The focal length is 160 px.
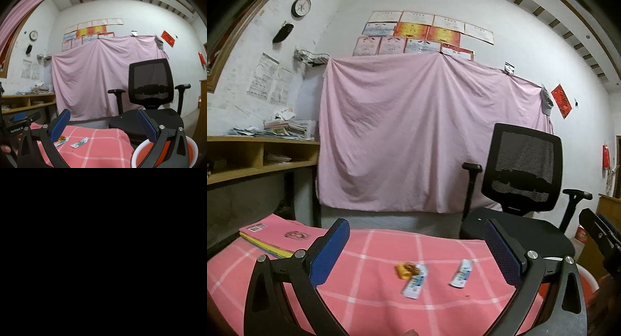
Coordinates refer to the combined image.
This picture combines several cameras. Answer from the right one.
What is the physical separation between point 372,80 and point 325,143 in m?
0.538

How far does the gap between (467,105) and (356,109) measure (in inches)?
29.90

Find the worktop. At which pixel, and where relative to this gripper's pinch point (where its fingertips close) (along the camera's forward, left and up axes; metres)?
(372,305), offset (0.019, 0.054, -0.136)

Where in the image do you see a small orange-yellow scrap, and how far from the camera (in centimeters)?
[405, 269], 22.9 centimeters

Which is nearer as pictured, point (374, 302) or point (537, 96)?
point (374, 302)

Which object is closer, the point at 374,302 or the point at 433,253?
the point at 374,302

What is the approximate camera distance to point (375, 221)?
1.085m

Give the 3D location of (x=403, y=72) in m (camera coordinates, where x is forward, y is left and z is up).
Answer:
(0.940, 0.082, 0.707)

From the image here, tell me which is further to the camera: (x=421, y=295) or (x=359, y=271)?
(x=359, y=271)

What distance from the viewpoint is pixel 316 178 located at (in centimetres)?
93.5

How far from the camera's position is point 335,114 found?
3.058 ft

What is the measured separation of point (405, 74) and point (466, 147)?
653 millimetres

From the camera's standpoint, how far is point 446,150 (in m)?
1.002

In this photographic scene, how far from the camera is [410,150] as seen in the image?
1012mm

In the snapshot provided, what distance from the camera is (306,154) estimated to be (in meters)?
0.887

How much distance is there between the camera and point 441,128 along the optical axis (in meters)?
0.981

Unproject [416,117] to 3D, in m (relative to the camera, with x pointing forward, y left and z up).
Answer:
(0.990, -0.009, 0.373)

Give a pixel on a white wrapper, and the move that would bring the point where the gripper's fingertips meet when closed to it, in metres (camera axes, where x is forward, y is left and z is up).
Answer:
(415, 282), offset (0.076, -0.001, -0.133)

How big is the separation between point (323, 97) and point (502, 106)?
1.319m

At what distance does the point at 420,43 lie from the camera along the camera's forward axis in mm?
931
